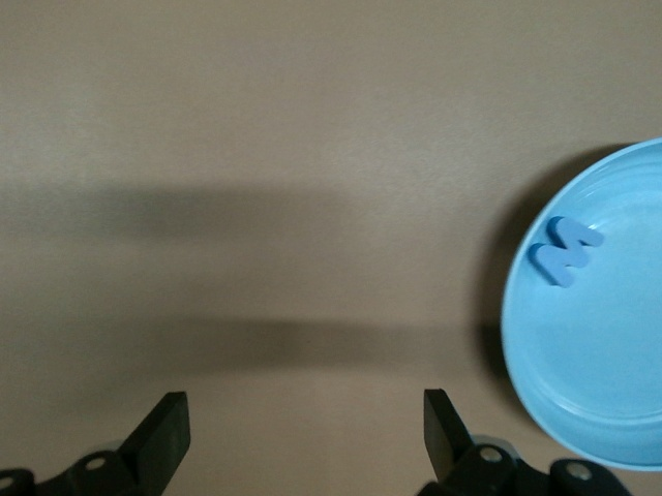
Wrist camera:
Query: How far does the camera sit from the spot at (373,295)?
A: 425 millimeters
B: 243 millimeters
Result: B: 243 millimeters
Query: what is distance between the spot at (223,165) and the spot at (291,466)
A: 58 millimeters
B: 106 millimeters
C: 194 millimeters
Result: C: 194 millimeters
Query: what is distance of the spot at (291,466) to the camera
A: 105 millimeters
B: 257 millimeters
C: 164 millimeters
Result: B: 257 millimeters
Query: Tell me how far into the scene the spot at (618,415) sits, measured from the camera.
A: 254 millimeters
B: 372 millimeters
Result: A: 254 millimeters
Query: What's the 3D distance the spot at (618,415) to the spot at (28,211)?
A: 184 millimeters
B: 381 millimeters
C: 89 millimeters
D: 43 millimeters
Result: B: 381 millimeters
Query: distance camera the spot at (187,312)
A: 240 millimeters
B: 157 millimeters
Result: A: 240 millimeters
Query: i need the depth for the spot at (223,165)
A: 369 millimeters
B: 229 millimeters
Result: B: 229 millimeters
